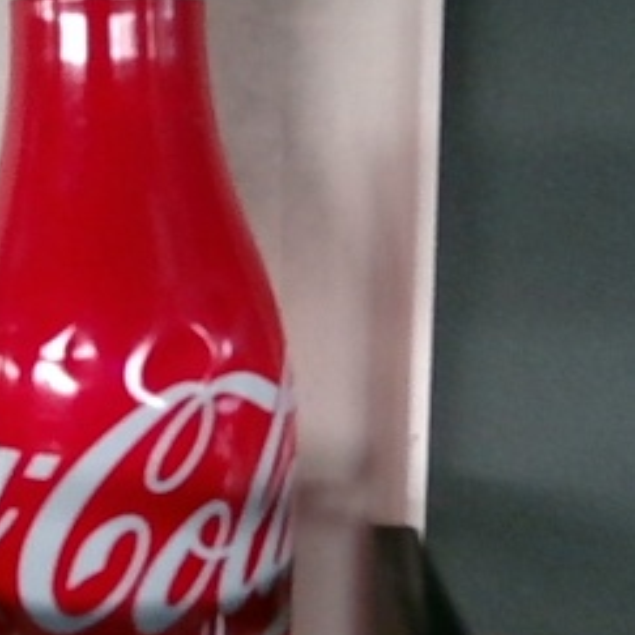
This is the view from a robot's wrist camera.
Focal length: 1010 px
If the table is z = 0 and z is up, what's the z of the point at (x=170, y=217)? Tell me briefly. Its height is 2.2 inches.
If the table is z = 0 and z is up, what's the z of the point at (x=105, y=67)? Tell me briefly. It's 2.1 inches up.
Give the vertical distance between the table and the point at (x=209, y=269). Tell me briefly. Its height is 2.2 inches.
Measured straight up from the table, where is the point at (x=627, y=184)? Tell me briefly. It's 0.0 inches up.
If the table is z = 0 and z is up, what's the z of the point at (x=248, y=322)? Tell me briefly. Its height is 2.1 inches.
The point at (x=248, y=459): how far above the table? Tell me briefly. It's 2.2 inches up.
